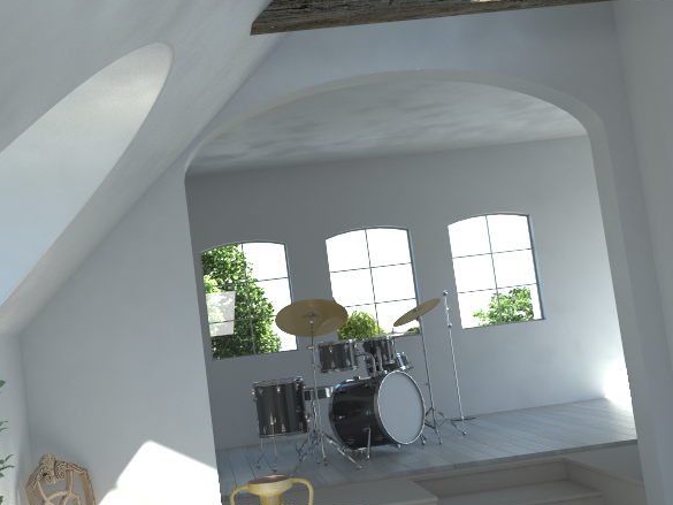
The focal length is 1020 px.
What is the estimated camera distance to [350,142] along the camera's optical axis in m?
10.2

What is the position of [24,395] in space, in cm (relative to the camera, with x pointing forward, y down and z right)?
(562, 80, -174)

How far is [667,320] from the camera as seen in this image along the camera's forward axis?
6185 millimetres

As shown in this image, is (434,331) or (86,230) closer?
(86,230)

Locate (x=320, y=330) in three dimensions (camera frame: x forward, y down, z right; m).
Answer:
(8.85, 0.67, -0.14)

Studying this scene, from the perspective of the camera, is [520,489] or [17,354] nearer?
[17,354]

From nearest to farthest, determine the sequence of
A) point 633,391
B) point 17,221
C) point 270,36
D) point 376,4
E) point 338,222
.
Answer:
point 17,221
point 376,4
point 270,36
point 633,391
point 338,222

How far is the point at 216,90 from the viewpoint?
532 centimetres

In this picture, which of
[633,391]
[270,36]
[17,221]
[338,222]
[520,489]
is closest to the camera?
[17,221]

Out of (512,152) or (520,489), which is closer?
(520,489)

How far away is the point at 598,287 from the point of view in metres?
11.6

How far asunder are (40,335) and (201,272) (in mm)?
5386

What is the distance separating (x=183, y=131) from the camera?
5378 mm

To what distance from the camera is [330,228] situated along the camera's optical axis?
11247 mm

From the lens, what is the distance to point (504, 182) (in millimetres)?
11564

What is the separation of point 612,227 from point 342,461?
341 cm

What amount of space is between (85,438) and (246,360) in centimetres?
531

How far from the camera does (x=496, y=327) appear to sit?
37.4 ft

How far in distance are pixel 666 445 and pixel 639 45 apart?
236 centimetres

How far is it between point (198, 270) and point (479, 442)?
373cm

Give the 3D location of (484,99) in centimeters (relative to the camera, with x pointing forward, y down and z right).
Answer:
(900, -134, 130)

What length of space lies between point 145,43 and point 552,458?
539cm

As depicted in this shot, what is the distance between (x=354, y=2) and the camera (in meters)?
4.85
